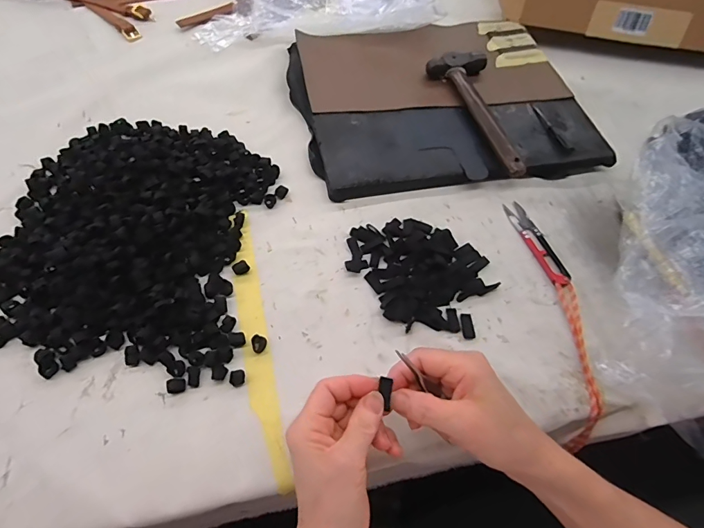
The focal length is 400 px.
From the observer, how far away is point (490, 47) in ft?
1.94

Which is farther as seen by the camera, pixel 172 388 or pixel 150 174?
pixel 150 174

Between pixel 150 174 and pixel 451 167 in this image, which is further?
pixel 451 167

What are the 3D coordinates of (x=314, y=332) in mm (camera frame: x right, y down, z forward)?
(-36, 63, 373)

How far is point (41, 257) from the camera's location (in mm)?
359

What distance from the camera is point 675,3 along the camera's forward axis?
61.9 centimetres

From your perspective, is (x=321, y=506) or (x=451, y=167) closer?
(x=321, y=506)

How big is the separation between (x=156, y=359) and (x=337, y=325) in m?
0.16

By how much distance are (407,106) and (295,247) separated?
244 millimetres

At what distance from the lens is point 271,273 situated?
0.39 metres

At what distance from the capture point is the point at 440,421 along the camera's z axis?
0.896 ft

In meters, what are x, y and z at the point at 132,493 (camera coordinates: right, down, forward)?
(-0.165, 0.172, 0.294)

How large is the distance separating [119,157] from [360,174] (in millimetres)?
270

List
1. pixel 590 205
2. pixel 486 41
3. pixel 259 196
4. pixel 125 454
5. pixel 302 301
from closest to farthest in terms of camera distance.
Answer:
pixel 125 454 → pixel 302 301 → pixel 259 196 → pixel 590 205 → pixel 486 41

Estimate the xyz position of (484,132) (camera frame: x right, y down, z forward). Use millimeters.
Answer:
(156, -157, 488)

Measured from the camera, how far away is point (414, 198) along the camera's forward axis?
0.46 metres

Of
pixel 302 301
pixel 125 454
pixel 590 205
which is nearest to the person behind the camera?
pixel 125 454

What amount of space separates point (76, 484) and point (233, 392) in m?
0.13

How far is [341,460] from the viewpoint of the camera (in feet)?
0.85

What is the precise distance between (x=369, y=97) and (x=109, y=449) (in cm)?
46.1

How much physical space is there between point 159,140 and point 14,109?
19.2cm

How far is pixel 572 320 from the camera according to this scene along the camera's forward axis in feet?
1.34

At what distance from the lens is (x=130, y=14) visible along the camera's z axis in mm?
550
